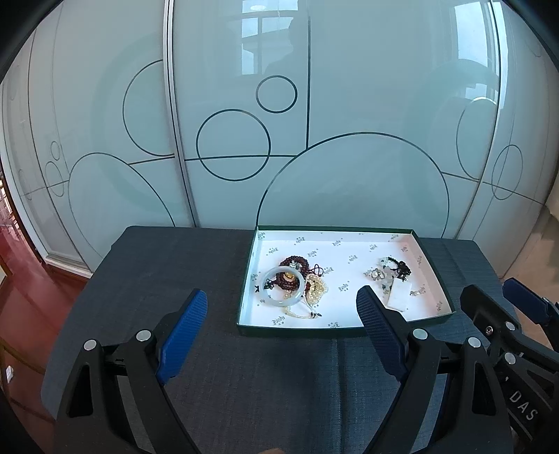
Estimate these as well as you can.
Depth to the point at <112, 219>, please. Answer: 51.2 centimetres
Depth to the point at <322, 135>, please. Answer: 35.9 centimetres
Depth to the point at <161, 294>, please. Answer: 31.4 centimetres
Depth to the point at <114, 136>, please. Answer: 35.5 centimetres
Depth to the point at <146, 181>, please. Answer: 43.4 centimetres
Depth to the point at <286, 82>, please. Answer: 30.1 centimetres
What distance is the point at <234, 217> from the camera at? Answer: 48.3 centimetres
